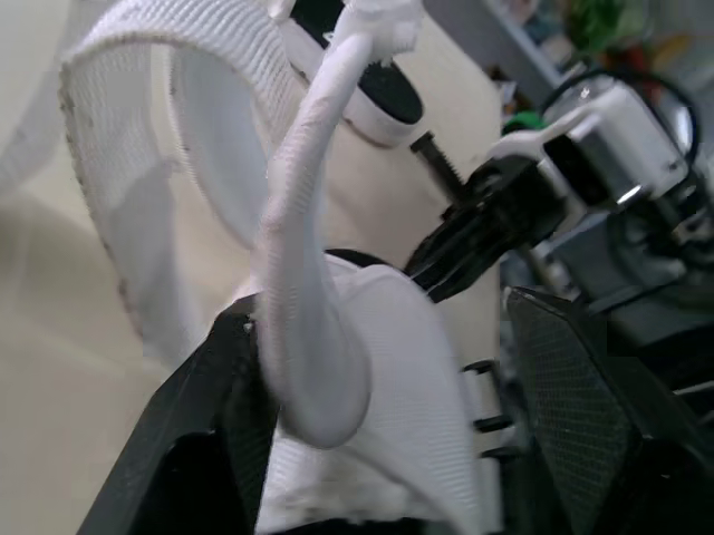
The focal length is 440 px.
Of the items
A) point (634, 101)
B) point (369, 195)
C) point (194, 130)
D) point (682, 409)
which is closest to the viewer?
point (682, 409)

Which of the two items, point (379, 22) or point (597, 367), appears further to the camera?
point (379, 22)

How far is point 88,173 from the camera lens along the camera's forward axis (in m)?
0.084

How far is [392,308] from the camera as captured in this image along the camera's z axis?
0.155 m

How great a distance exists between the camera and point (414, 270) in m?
0.221

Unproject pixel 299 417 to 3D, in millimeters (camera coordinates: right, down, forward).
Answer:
(-10, 26, 76)

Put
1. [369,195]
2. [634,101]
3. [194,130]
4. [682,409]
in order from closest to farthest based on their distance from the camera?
[682,409] < [194,130] < [634,101] < [369,195]

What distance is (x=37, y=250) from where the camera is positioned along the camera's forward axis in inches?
5.72

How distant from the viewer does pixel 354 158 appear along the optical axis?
298 mm

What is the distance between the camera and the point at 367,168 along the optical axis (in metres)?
0.303

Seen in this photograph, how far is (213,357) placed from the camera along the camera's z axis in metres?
0.066

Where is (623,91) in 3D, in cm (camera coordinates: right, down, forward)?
(11.6, -7.7, 19.1)

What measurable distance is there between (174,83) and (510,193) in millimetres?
166

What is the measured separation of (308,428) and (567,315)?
2.00 inches

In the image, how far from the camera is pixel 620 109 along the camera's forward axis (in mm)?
189

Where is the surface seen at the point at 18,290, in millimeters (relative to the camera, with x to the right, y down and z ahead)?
(-106, 7, 136)

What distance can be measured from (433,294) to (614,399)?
15.7cm

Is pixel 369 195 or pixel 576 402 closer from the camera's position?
pixel 576 402

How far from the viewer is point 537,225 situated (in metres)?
0.211

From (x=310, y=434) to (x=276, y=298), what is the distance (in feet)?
0.092

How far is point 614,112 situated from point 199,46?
0.186 metres

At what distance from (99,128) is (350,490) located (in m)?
0.097

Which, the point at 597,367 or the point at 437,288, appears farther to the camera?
the point at 437,288
